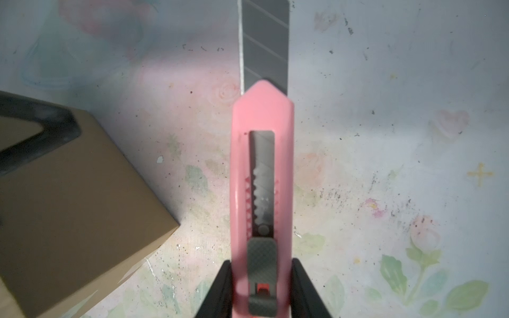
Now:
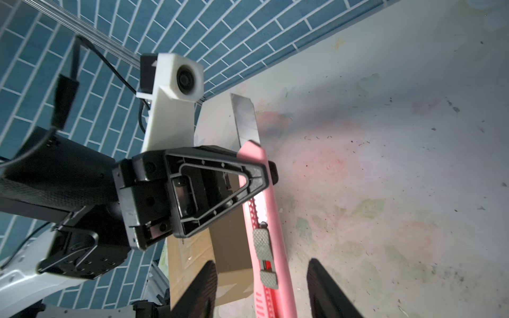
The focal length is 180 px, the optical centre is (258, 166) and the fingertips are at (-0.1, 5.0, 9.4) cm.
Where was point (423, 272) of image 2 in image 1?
[314, 198]
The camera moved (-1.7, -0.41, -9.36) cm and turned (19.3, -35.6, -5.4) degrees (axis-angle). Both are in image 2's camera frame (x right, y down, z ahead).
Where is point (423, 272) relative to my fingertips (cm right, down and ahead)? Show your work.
In image 1: (314, 198)
Lens distortion: small
Corrected for the turn = (314, 198) rotated by (-19.3, 35.6, 5.4) degrees = (521, 336)
Parallax in x = 521 - 423 = 98 px
Pixels from centre = 521 - 258 = 263 px
Depth = (focal length · move right - pixels from centre · move ahead) / parallax = (180 · (-1.7) - 263 · (-9.36)) / 98 = (-306 - (-2461.68)) / 98 = 2155.68 / 98 = 22.0 cm
Right of the camera ≈ 20.4 cm
Down from the camera ≈ 12.2 cm
Offset = (right, down, depth) - fingertips = (20.4, 12.2, 22.0) - (-0.1, 5.0, 9.4) = (20.5, 7.2, 12.6) cm
If I closed now, would that point be between the fingertips? no
